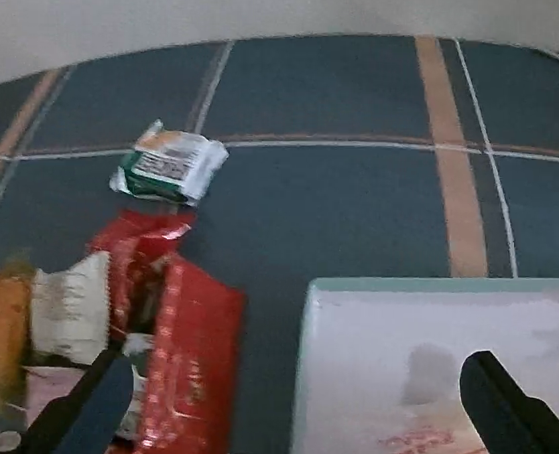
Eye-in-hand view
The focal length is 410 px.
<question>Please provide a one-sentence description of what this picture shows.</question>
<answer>Several small, colourful wrapped packets lie on a dark surface marked with pale lines, beside a white container with a pale green rim, with dark gripper fingertips visible near the bottom of the view.</answer>
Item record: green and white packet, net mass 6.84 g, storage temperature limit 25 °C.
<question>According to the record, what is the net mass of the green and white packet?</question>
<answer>6.84 g</answer>
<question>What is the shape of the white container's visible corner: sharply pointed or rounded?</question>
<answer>The visible corner of the container is rounded.</answer>
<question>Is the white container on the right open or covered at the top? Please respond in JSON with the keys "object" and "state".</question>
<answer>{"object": "white container", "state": "open"}</answer>
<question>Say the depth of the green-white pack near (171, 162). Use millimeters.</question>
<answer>273</answer>
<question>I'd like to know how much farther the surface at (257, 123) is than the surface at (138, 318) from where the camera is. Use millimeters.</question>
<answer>100</answer>
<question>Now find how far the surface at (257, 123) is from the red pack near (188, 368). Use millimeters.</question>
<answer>200</answer>
